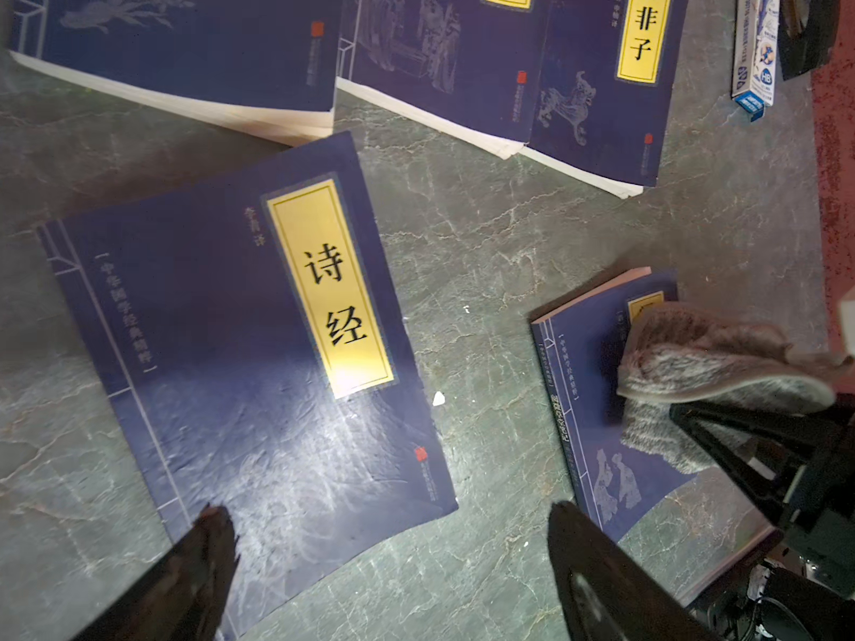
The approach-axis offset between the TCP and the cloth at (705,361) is 0.14 m.
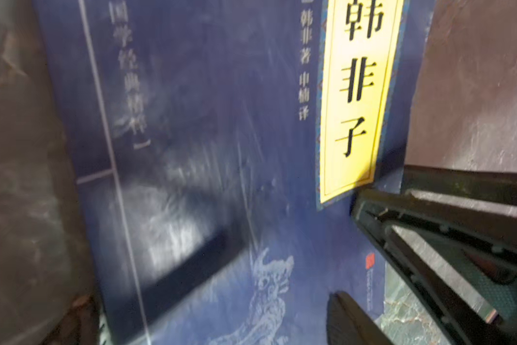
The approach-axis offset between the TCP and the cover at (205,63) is 0.03 m.
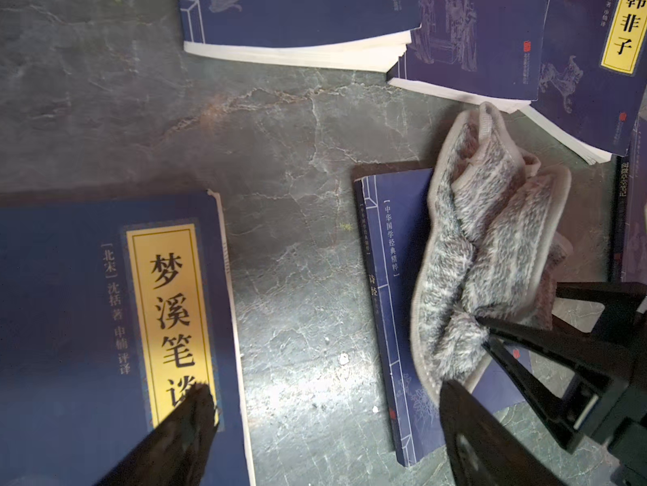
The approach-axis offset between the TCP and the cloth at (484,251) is 0.11 m.
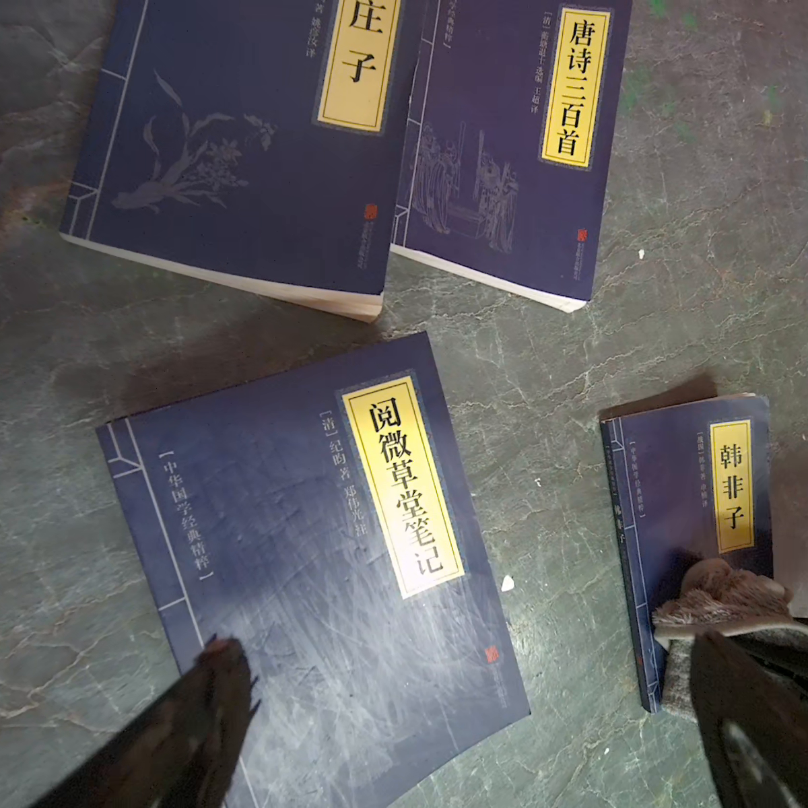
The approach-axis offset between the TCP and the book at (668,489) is 0.19 m.
